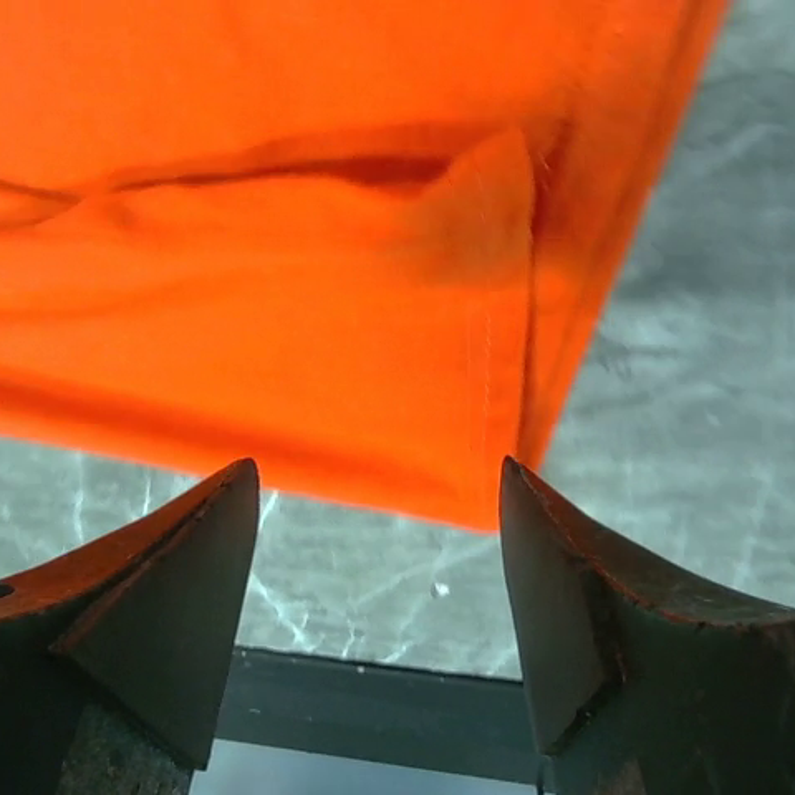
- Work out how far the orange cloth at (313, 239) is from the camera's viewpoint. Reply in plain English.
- In camera coordinates, the orange cloth has a depth of 170 mm.
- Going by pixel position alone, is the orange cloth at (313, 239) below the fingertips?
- No.
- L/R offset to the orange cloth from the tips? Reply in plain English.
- The sideways correction needed to align the end effector with the orange cloth is 17 mm left.
